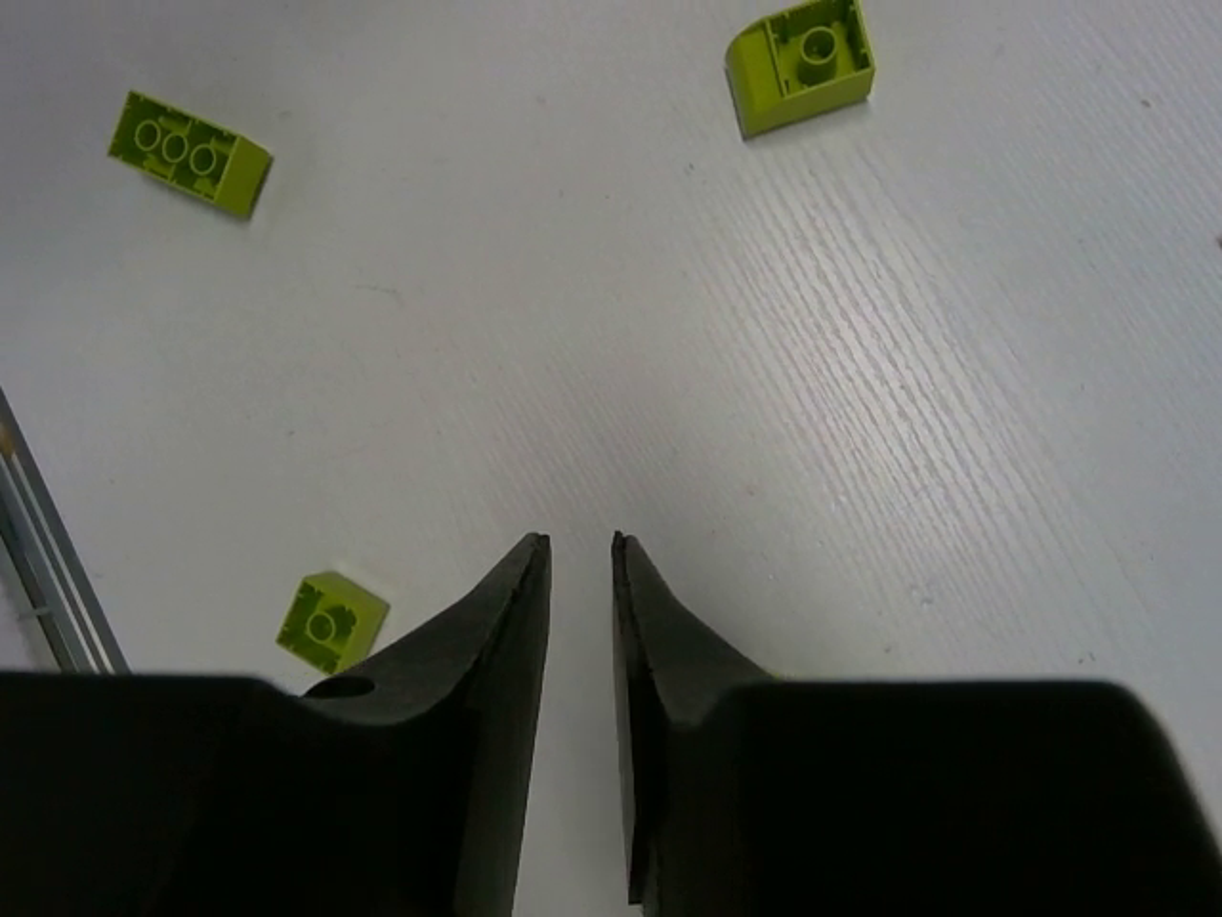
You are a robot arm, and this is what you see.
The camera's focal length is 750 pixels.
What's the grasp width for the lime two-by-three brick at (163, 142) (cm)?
Probably around 3.1 cm.

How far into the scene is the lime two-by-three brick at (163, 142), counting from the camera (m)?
Depth: 0.330 m.

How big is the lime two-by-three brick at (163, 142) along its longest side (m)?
Somewhere around 0.070 m.

